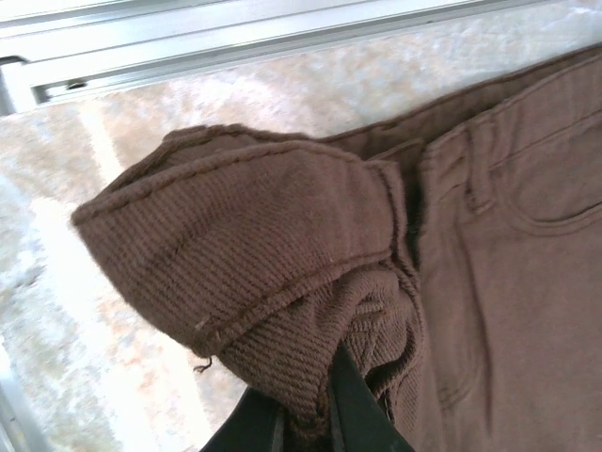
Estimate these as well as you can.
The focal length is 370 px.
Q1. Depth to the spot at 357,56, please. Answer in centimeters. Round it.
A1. 19

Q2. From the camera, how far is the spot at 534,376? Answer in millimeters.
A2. 255

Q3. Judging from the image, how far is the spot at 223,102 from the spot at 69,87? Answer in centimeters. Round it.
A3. 7

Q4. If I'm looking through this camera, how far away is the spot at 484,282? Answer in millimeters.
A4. 230

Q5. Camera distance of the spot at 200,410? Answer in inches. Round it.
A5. 8

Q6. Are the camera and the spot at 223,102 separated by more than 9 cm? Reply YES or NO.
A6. YES

